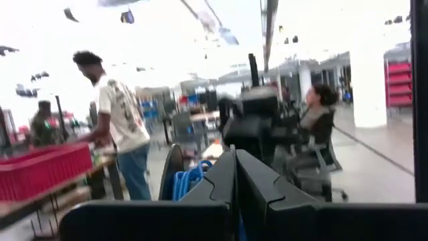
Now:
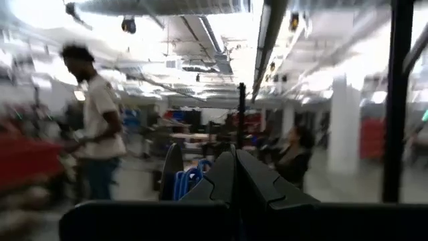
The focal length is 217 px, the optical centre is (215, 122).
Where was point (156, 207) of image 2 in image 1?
on the gripper
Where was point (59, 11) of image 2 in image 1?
[58, 17]
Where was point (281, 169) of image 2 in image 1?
[304, 132]
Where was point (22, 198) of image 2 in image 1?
[69, 197]
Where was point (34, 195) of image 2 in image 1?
[78, 193]
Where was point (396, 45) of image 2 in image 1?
out of view
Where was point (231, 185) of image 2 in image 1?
on the gripper
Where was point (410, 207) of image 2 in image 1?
on the gripper
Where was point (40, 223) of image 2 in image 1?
hidden
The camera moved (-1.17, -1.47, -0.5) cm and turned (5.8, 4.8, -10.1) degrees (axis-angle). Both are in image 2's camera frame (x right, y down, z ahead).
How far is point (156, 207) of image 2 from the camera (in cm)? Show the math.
In image 1: it moves with the camera, so can't triangulate
Estimated depth ≈ 3.5 cm
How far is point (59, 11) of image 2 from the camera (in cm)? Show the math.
In image 1: (58, 17)
Lens distortion: small
With the camera's turn undone = (58, 17) rotated by (-5.8, -4.8, 10.1) degrees = (57, 10)
Disparity in x = 57 − 59 = -2 px, too small to triangulate
Estimated depth ≈ 286.4 cm
